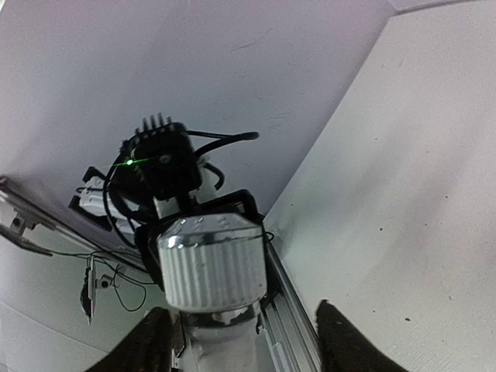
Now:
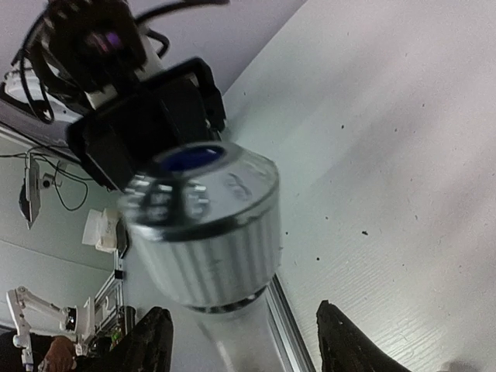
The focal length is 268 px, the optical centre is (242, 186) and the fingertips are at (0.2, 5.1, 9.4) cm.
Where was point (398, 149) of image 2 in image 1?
[430, 241]
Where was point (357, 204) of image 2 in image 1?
[399, 296]
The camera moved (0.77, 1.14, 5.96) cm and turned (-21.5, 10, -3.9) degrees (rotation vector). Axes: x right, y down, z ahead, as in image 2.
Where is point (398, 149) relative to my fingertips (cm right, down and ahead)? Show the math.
In image 1: (430, 241)
Lens distortion: too large to triangulate
Estimated depth ≈ 26.8 cm
Right of the camera ≈ 17.9 cm
Down from the camera ≈ -4.3 cm
From the fingertips = (right, down, depth) − fingertips = (17.9, -4.3, 26.8) − (0.2, 5.1, 9.4) = (17.7, -9.4, 17.4) cm
Is that point where the fingertips would close? no
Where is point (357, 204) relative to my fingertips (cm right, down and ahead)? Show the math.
In image 1: (399, 296)
Lens distortion: too large to triangulate
Estimated depth ≈ 28.9 cm
Right of the camera ≈ 13.3 cm
Down from the camera ≈ 2.1 cm
From the fingertips = (right, down, depth) − fingertips = (13.3, 2.1, 28.9) − (0.2, 5.1, 9.4) = (13.1, -3.0, 19.5) cm
Is that point where the fingertips would close? no
